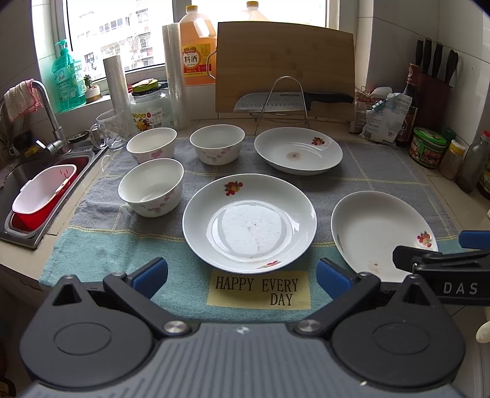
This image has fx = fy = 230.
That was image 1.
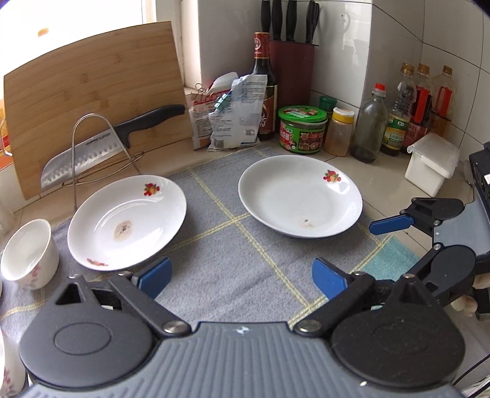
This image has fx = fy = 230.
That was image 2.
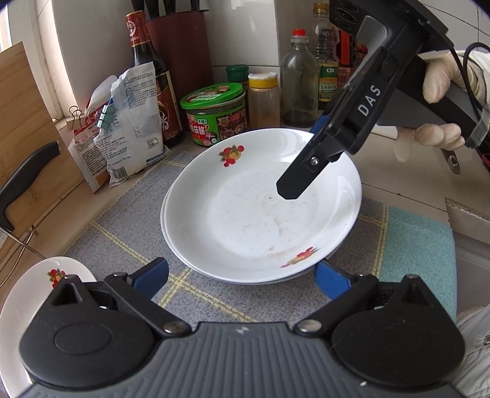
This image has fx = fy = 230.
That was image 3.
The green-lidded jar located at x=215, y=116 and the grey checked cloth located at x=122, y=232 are 20.1 cm apart.
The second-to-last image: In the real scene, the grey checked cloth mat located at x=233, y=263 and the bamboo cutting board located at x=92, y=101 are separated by 34.6 cm, point to point.
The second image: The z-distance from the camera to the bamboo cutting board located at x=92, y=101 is 29.5 cm.
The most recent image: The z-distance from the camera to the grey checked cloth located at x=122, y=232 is 23.5 cm.
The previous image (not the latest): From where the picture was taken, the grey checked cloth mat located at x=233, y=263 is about 26.0 cm away.
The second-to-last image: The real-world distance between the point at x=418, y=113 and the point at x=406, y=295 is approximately 55.7 cm.
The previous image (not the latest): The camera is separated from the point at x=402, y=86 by 36.9 cm.
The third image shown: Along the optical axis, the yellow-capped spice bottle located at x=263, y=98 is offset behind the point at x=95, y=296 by 25.8 cm.
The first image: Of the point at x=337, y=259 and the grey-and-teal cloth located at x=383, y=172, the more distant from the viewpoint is the grey-and-teal cloth located at x=383, y=172.
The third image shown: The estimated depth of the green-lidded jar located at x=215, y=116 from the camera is 30.9 cm.
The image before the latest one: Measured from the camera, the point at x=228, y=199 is 34.5 cm away.
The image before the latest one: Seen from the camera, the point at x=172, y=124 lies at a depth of 37.8 cm.
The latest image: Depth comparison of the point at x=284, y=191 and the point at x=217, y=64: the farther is the point at x=217, y=64.
